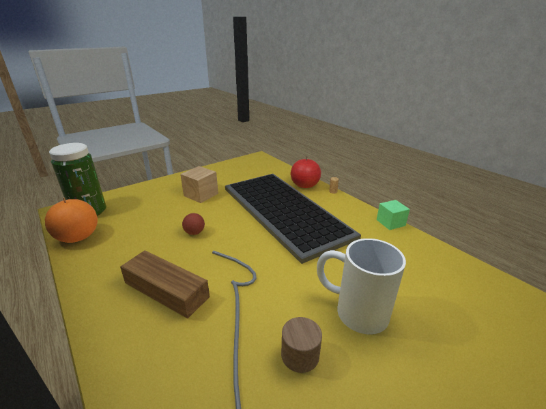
Which lies at the greater depth: the jar located at column 78, row 174 or the spot at column 291, row 285?
A: the spot at column 291, row 285 B: the jar located at column 78, row 174
-> B
What is the depth value of the keyboard located at column 292, row 217?
A: 37 cm B: 61 cm
-> B
What depth does the camera see the block located at column 392, row 215 at?
A: 116 cm B: 58 cm
-> B
How far apart, point to point, are the block located at column 392, row 215 and the ball located at column 193, row 223?
A: 36 cm B: 20 cm
-> A
Quick one: the ball located at column 193, row 223 or the spot at column 324, row 277, which is farther out from the camera?
A: the spot at column 324, row 277 B: the ball located at column 193, row 223
-> B
So how far away from us is the spot at column 347, row 238 in this picture?
A: 11 cm B: 33 cm C: 56 cm D: 19 cm
-> C
Camera-to-spot at column 392, row 362 range?
A: 82 cm B: 55 cm C: 122 cm D: 37 cm
-> D
